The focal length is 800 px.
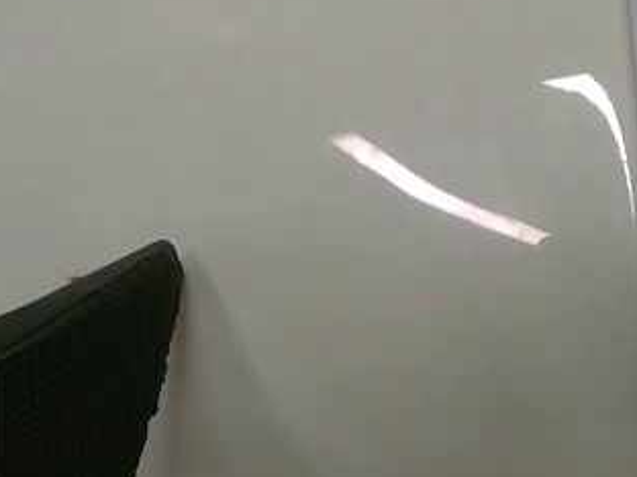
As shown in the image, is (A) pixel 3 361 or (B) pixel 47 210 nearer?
(A) pixel 3 361

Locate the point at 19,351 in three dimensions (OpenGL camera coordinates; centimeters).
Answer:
(-3.5, -1.3, -10.3)

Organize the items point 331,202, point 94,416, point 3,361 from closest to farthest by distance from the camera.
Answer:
point 3,361 → point 94,416 → point 331,202

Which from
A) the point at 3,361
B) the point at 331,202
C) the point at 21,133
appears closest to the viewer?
the point at 3,361

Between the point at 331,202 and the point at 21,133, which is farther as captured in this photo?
the point at 21,133

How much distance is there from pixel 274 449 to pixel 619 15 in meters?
0.101

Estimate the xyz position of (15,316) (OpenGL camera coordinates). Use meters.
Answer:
(-0.040, -0.010, -0.115)

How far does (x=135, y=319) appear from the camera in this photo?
13.6cm

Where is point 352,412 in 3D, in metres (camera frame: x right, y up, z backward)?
(0.006, -0.031, -0.145)

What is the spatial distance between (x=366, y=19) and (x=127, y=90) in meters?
0.048

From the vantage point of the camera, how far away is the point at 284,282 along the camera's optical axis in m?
0.146

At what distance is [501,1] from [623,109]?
0.031 metres

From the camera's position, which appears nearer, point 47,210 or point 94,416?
point 94,416

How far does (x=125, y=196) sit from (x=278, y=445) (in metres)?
0.054

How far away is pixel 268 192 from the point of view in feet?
0.482

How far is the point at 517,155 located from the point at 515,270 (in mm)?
20

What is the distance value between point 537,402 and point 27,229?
0.100 metres

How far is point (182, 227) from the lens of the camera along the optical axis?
0.152 metres

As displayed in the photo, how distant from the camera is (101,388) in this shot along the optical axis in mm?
124

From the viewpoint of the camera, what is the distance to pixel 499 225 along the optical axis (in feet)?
0.442

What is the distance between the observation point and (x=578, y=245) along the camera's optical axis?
13.2 cm

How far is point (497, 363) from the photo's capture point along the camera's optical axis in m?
0.137

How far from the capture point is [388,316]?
14.1 centimetres
